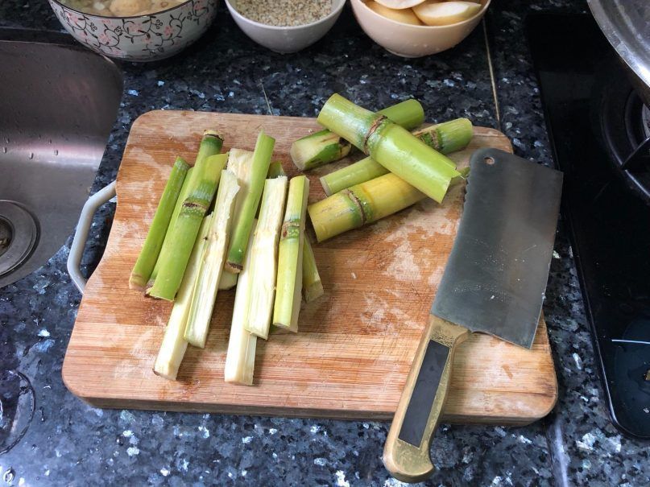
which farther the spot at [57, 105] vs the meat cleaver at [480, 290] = spot at [57, 105]
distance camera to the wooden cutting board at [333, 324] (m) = 0.615
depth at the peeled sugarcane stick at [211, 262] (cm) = 61.7
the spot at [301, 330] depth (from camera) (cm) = 61.2
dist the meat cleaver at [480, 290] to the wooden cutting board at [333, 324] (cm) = 12.6
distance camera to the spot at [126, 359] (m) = 0.595
